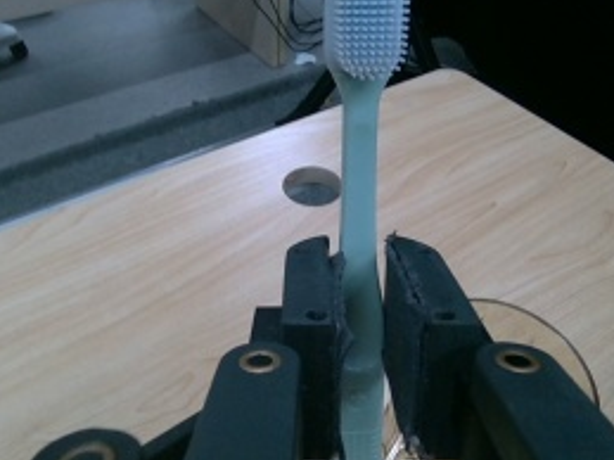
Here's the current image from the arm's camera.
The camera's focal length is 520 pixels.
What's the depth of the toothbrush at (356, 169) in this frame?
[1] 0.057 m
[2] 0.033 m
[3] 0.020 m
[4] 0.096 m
[4]
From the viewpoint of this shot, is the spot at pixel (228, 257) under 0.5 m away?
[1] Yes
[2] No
[1]
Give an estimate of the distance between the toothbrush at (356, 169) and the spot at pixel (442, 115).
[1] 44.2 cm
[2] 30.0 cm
[1]
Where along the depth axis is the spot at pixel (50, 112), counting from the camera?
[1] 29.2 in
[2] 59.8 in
[2]
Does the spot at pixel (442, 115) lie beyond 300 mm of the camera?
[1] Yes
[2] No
[1]
